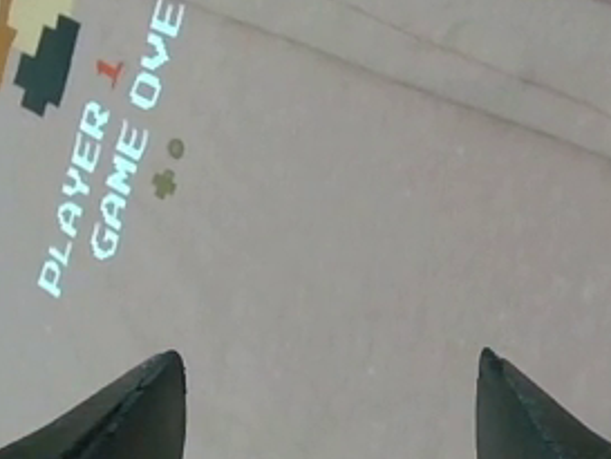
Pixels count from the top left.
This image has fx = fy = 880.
Tell me the distance from the camera to the spot at pixel (309, 218). (Unit: centimeters) Leave out the unit.

30

Tell me the distance from the camera to the spot at pixel (368, 413). (Unit: centimeters) Leave out the unit.

28

Tell me the distance from the camera to the spot at pixel (529, 332). (Unit: centimeters) Leave out the unit.

26

Tell me the distance from the camera to the spot at pixel (493, 292). (Unit: centimeters) Leave out the unit.

26

Tell me the distance from the camera to the spot at pixel (10, 415). (Unit: centimeters) Leave out the unit.

37

Tell me the distance from the camera to the spot at pixel (204, 249). (Unit: centimeters) Leave out the unit.

32

